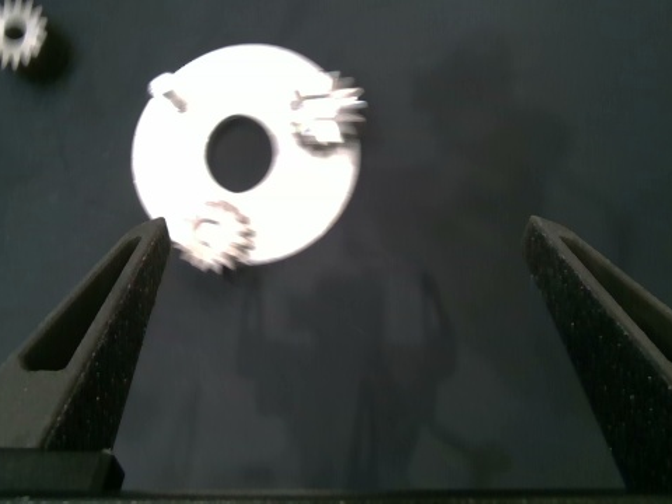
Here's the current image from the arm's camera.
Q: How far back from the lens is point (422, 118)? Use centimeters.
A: 30 cm
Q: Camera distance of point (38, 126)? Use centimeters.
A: 30 cm
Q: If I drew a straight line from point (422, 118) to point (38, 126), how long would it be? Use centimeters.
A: 26 cm
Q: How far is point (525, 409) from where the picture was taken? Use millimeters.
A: 284 mm
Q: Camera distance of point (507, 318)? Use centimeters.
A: 29 cm
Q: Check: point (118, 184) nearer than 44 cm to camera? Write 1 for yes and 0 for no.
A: 1
